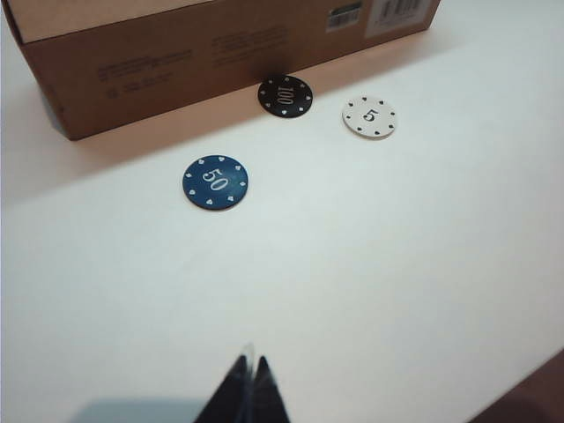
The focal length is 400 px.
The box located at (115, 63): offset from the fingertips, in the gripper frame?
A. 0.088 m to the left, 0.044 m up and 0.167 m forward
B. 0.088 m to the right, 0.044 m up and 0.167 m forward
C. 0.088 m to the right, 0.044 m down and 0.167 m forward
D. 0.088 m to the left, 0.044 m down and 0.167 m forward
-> A. 0.088 m to the left, 0.044 m up and 0.167 m forward
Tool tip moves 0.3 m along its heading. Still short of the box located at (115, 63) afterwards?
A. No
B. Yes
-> A. No
